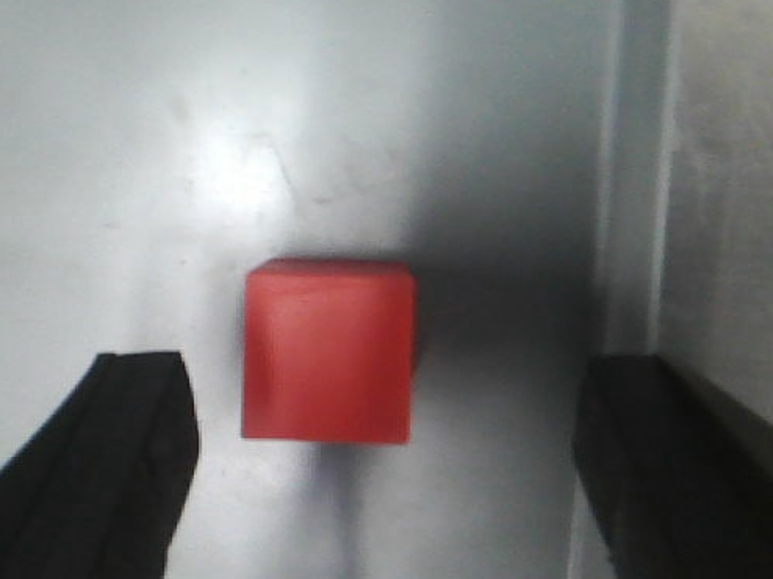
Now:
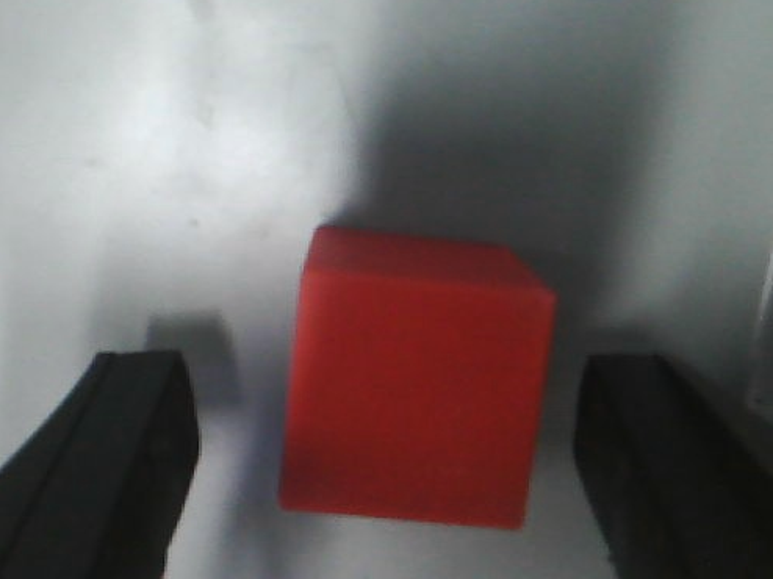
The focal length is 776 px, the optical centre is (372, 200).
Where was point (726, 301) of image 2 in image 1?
[564, 292]
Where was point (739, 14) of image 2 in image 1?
[546, 92]
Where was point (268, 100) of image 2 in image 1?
[229, 173]
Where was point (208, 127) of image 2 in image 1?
[189, 194]
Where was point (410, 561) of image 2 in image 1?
[355, 506]
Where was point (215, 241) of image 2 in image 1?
[198, 275]
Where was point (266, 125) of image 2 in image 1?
[229, 190]
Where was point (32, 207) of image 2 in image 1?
[69, 259]
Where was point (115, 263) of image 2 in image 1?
[128, 295]
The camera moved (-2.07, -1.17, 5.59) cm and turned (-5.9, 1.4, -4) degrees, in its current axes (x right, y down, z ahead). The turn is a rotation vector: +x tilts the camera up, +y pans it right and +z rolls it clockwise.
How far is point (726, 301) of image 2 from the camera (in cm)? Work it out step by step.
Match in image 1: (564, 292)
Lens distortion: small
Corrected for the turn = (564, 292) rotated by (5.9, -1.4, 4) degrees = (539, 224)
Parallax in x = 539 - 726 = -187 px
Pixels from centre = 539 - 372 = 167 px
Depth = (focal length × move right - pixels from centre × move ahead) / parallax = (776 × (-2.07) - 167 × 5.59) / (-187) = (-1606.32 - 933.53) / (-187) = -2539.85 / (-187) = 13.6 cm
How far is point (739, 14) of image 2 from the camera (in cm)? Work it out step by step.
Match in image 1: (546, 92)
Lens distortion: small
Corrected for the turn = (546, 92) rotated by (5.9, -1.4, 4) degrees = (539, 22)
Parallax in x = 539 - 739 = -200 px
Pixels from centre = 539 - 372 = 167 px
Depth = (focal length × move right - pixels from centre × move ahead) / parallax = (776 × (-2.07) - 167 × 5.59) / (-200) = (-1606.32 - 933.53) / (-200) = -2539.85 / (-200) = 12.7 cm
